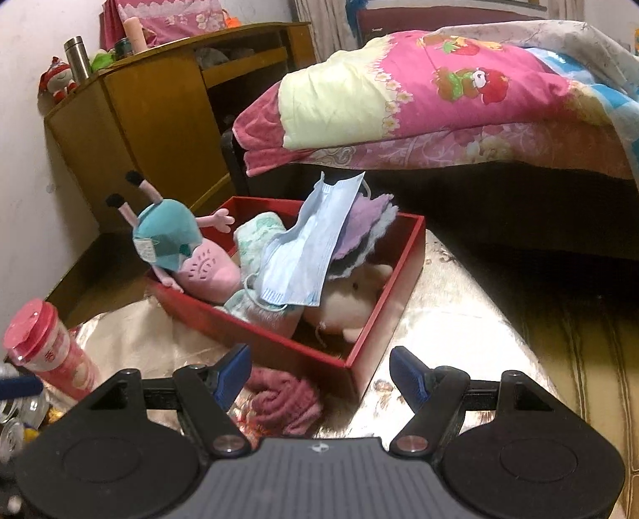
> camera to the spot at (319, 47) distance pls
about 2.168 m
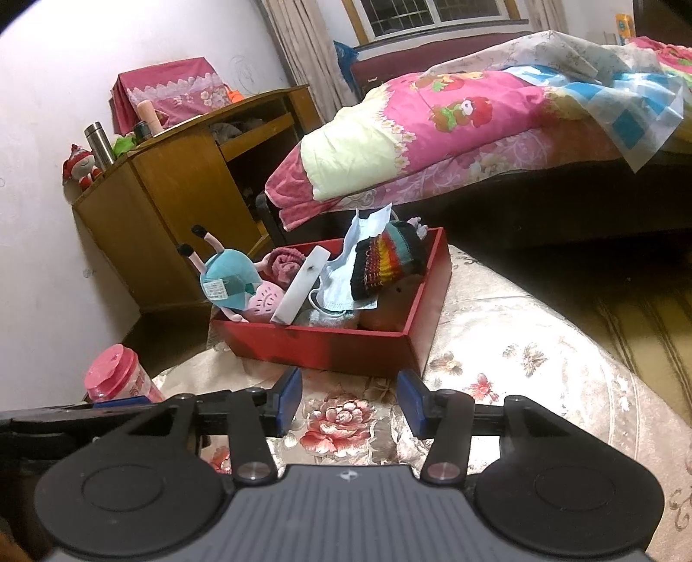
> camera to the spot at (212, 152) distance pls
about 0.907 m
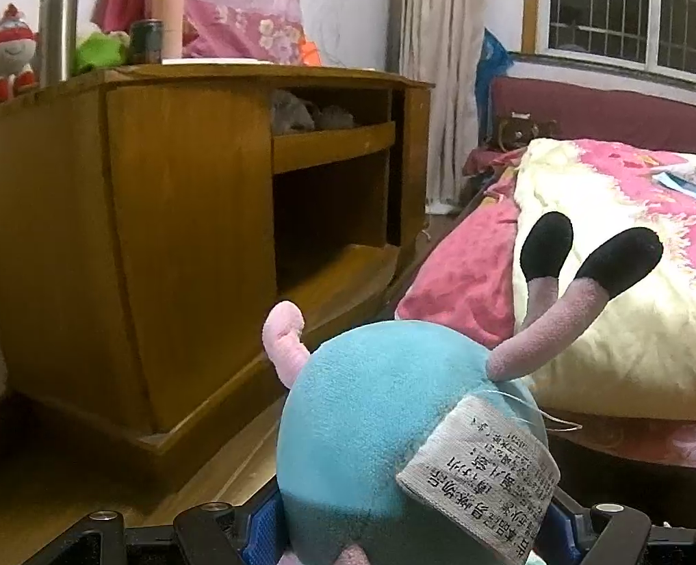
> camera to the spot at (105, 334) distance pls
about 0.650 m
